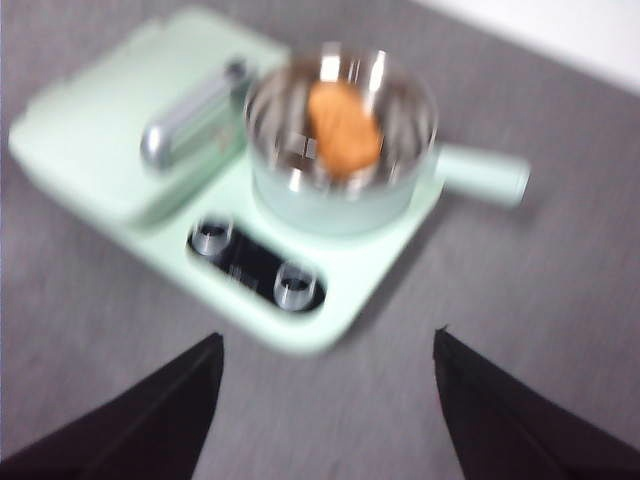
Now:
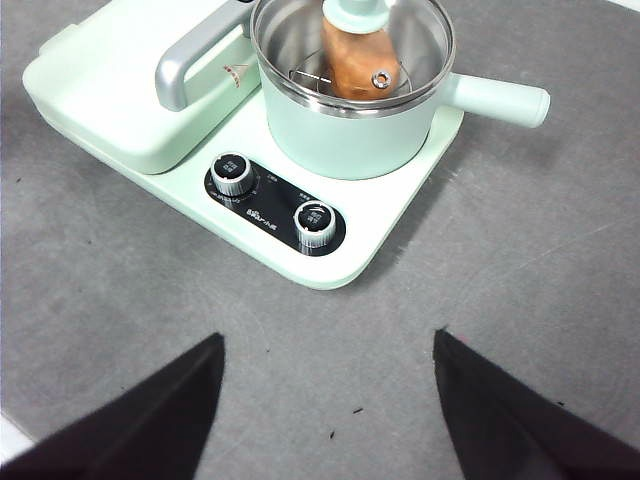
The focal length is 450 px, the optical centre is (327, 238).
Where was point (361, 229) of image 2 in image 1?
[343, 292]
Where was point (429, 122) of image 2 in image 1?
[410, 190]
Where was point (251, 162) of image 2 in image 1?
[234, 219]
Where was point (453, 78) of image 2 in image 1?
[434, 150]
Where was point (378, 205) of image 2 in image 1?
[359, 270]
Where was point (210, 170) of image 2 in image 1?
[193, 227]
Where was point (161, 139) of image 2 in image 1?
[143, 202]
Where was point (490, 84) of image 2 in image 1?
[470, 157]
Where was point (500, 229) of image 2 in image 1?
[480, 290]
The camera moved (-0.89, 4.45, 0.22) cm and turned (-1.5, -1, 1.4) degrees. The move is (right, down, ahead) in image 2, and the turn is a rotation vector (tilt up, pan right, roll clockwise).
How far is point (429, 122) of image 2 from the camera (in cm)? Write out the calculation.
Match in image 1: (410, 190)
Lens distortion: small
With the camera's turn undone = (410, 190) rotated by (1.5, 1, -1.4) degrees = (417, 176)
Parallax in y = 176 - 122 = 54 px
Pixels from centre = 176 - 238 = -62 px
Depth = (focal length · move down - pixels from centre · move ahead) / parallax = (450 · 4.45 - (-62) · 0.22) / 54 = (2002.5 - (-13.64)) / 54 = 2016.14 / 54 = 37.3 cm
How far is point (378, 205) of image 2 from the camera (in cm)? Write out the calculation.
Match in image 1: (359, 270)
Lens distortion: small
With the camera's turn undone = (359, 270) rotated by (1.5, 1, -1.4) degrees = (367, 257)
Parallax in y = 257 - 205 = 52 px
Pixels from centre = 257 - 238 = 19 px
Depth = (focal length · move down - pixels from centre · move ahead) / parallax = (450 · 4.45 - 19 · 0.22) / 52 = (2002.5 - 4.18) / 52 = 1998.32 / 52 = 38.4 cm
